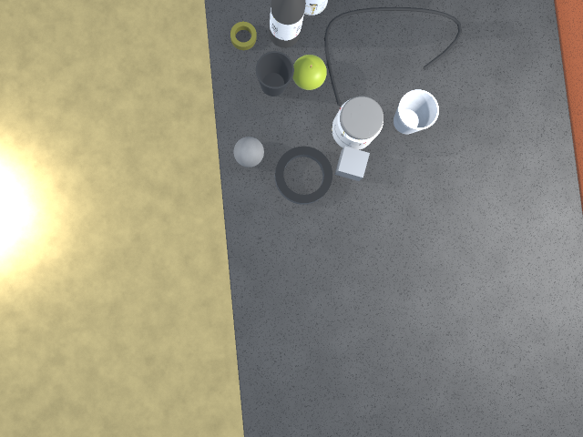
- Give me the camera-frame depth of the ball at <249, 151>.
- 113 centimeters
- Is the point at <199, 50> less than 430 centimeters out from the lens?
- yes
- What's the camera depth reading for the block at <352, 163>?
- 115 centimeters
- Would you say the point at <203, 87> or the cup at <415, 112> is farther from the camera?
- the point at <203, 87>
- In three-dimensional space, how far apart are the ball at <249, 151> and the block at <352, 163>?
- 19 centimeters
